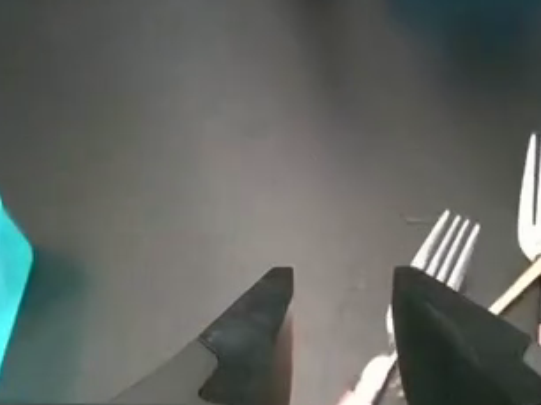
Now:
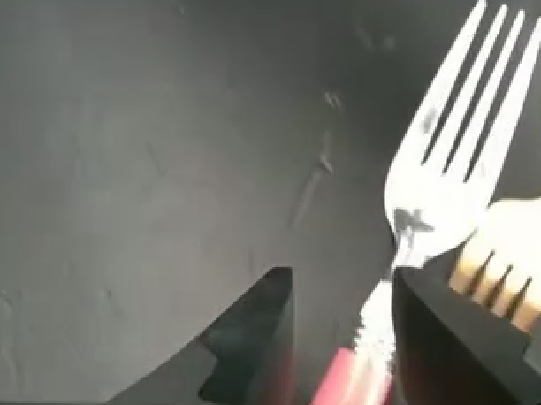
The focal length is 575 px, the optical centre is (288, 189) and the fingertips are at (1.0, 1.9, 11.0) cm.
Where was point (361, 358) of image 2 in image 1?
[359, 398]
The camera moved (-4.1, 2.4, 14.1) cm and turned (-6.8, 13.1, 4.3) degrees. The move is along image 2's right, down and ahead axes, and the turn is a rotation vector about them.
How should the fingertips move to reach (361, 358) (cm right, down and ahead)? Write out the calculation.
Same point in image 1: (359, 398)
Lens distortion: small
Without the rotation = (359, 398) rotated by (6.8, -13.1, -4.3) degrees = (239, 322)
Disparity in x = 239 - 361 = -122 px
Pixels from centre = 239 - 288 = -49 px
Depth = (focal length × move right - pixels from centre × move ahead) / disparity = (575 × (-4.1) - (-49) × 14.1) / (-122) = (-2357.5 - (-690.9)) / (-122) = -1666.6 / (-122) = 13.7 cm
Right of the camera = (x - centre x) × depth / focal length = (361 - 288) × 13.7 / 575 = 1.7 cm
Down from the camera = (y - centre y) × depth / focal length = (358 - 189) × 13.7 / 575 = 4.0 cm
Offset = (right, down, depth) - fingertips = (1.7, 4.0, 13.7) - (1.0, 1.9, 11.0) = (0.7, 2.1, 2.7) cm
If I closed now, would that point be between the fingertips? no
